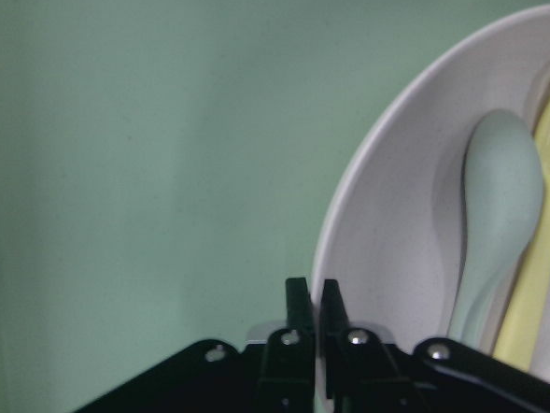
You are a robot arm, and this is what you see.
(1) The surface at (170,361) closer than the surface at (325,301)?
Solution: yes
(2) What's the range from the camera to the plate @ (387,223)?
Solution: It's 16.0 cm away.
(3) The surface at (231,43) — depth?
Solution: The depth is 14.8 cm.
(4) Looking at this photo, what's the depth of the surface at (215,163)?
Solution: Roughly 15.7 cm from the viewpoint.
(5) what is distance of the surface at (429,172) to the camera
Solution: Roughly 15.9 cm.
